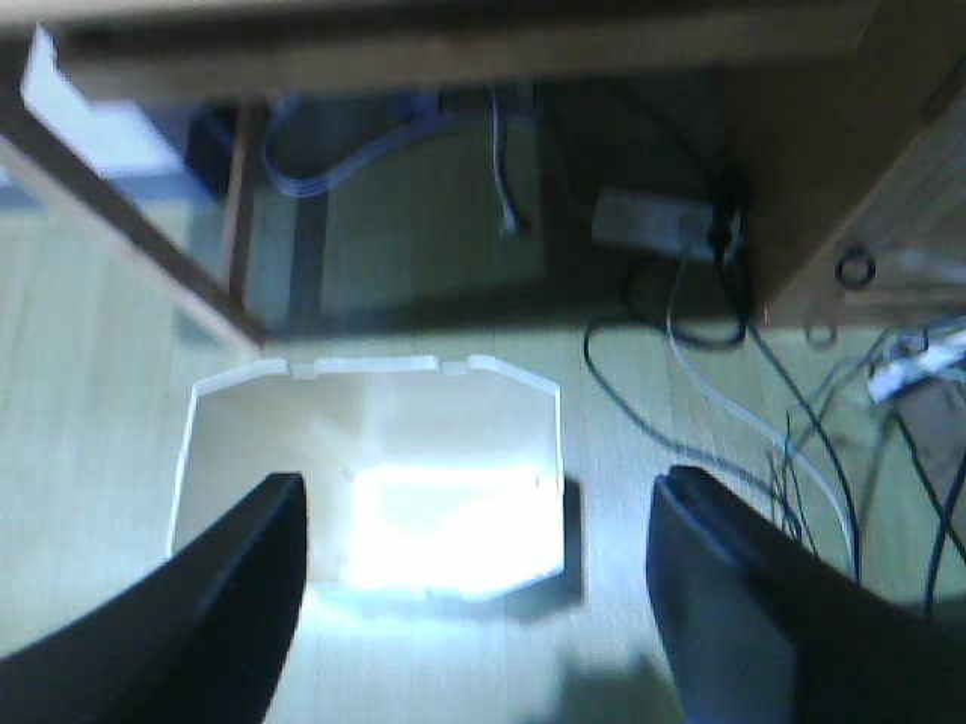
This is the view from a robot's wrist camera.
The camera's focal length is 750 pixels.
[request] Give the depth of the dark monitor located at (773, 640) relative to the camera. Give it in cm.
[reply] 7.6
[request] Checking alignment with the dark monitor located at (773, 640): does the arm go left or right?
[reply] right
